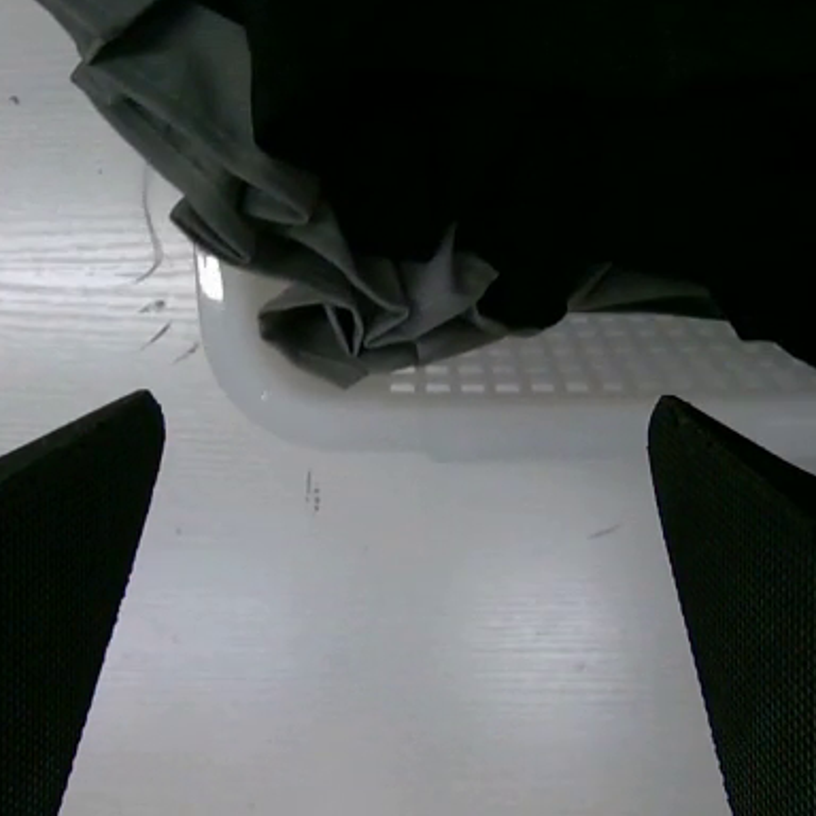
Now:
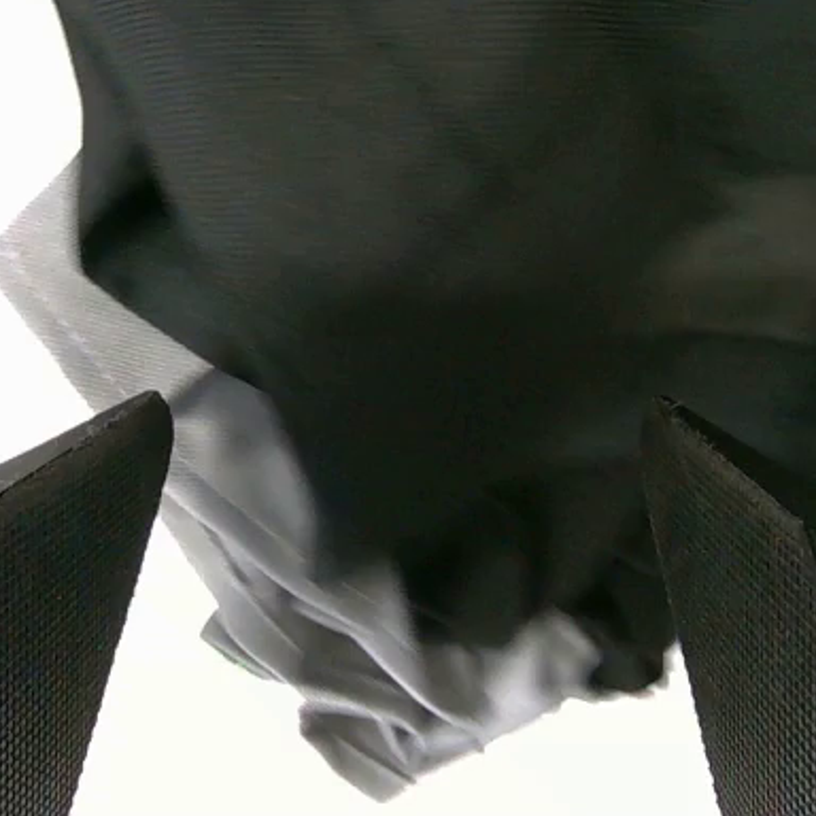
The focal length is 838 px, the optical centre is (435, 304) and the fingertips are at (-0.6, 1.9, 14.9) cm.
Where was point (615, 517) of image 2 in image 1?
[490, 137]
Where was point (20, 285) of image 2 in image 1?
out of view
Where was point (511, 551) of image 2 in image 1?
[413, 166]
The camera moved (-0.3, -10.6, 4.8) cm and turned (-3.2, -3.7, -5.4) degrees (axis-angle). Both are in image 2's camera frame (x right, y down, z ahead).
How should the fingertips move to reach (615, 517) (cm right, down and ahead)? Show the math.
Match in image 1: (490, 137)
Lens distortion: small
Without the rotation = (490, 137) rotated by (3.2, 3.7, 5.4) degrees = (564, 95)
Parallax in y = 95 − 517 = -422 px
Pixels from centre = 95 − 304 = -209 px
Depth = (focal length × move down − pixels from centre × move ahead) ÷ parallax = (838 × (-10.6) − (-209) × 4.8) ÷ (-422) = (-8882.8 − (-1003.2)) ÷ (-422) = -7879.6 ÷ (-422) = 18.7 cm
Right of the camera = (x − centre x) × depth ÷ focal length = (615 − 435) × 18.7 ÷ 838 = 4.0 cm
Down from the camera = (y − centre y) × depth ÷ focal length = (517 − 304) × 18.7 ÷ 838 = 4.8 cm
Offset = (right, down, depth) − fingertips = (4.0, 4.8, 18.7) − (-0.6, 1.9, 14.9) = (4.6, 2.9, 3.8) cm
Is that point where the fingertips would close? no
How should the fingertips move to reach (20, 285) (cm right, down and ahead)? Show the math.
Match in image 1: out of view, so can't triangulate
Estimated depth ≈ 16.1 cm
Right of the camera = (x − centre x) × depth ÷ focal length = (20 − 435) × 16.1 ÷ 838 = -8.0 cm
Down from the camera = (y − centre y) × depth ÷ focal length = (285 − 304) × 16.1 ÷ 838 = -0.4 cm
Offset = (right, down, depth) − fingertips = (-8.0, -0.4, 16.1) − (-0.6, 1.9, 14.9) = (-7.4, -2.3, 1.2) cm
Is that point where the fingertips would close? no
